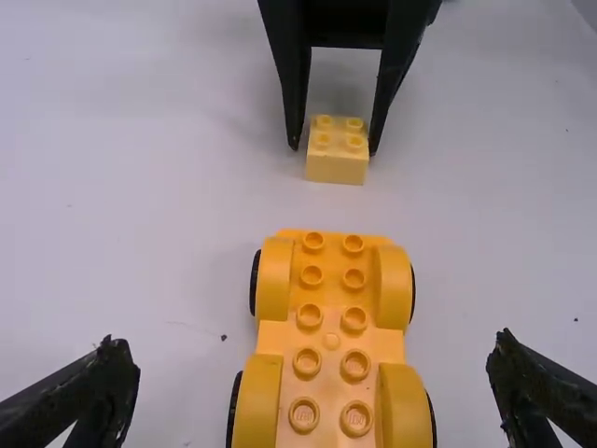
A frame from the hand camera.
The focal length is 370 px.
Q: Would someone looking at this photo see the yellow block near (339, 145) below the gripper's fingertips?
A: no
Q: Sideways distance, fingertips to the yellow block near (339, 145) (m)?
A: right 0.017 m
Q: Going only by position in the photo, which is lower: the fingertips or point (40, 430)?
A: point (40, 430)
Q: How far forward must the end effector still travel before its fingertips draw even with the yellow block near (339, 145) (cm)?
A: 12.4 cm
